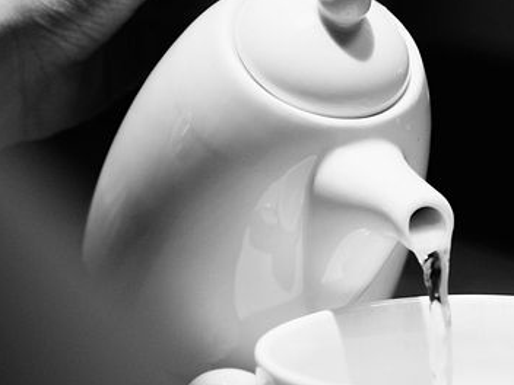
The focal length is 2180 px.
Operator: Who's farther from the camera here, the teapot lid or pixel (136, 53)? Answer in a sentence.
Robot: Checking the teapot lid against pixel (136, 53), the farther from the camera turns out to be pixel (136, 53).
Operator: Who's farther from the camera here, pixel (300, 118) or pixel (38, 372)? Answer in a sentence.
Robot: Checking pixel (300, 118) against pixel (38, 372), the farther from the camera turns out to be pixel (300, 118).
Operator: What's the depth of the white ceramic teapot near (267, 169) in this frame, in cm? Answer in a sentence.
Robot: The white ceramic teapot near (267, 169) appears at a camera distance of 58 cm.
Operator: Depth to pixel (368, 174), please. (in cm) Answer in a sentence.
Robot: From the lens, pixel (368, 174) is about 57 cm away.
